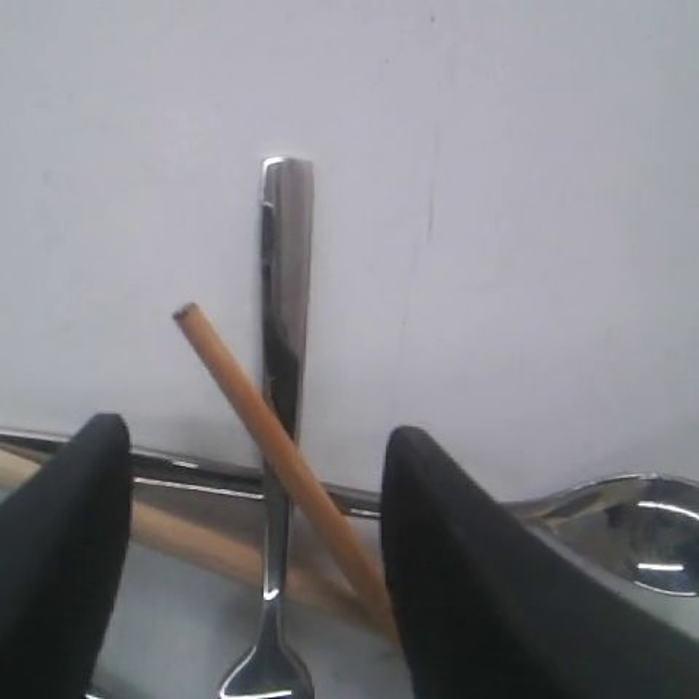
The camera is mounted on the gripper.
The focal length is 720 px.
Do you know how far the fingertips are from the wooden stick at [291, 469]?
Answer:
29 mm, roughly.
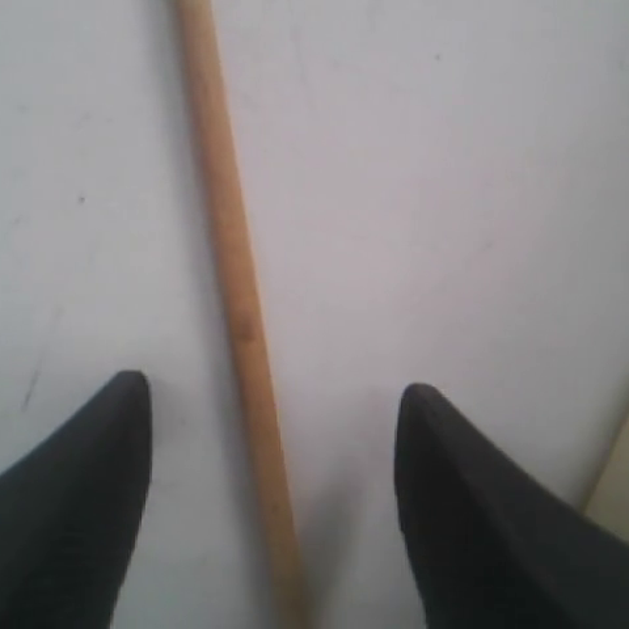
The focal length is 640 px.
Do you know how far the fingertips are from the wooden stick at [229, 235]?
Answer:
42 mm, roughly.
